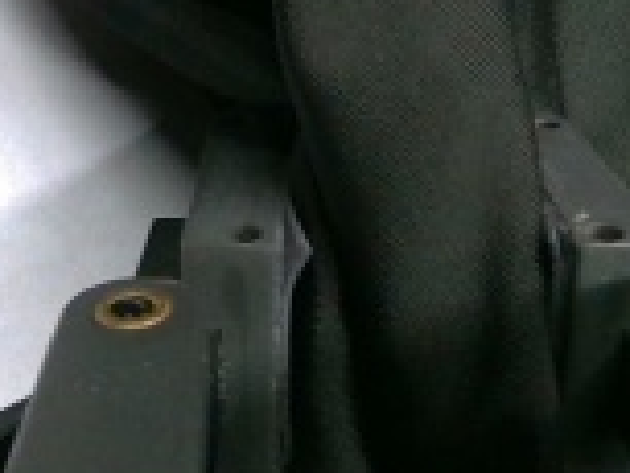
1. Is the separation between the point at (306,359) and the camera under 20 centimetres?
yes
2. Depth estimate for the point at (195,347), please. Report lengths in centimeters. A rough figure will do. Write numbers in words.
seven centimetres
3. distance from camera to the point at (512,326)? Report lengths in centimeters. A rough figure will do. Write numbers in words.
eight centimetres
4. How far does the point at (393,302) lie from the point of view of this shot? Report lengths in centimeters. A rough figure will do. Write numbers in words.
eight centimetres
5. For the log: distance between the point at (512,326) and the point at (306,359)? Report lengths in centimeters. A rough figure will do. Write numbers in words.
two centimetres
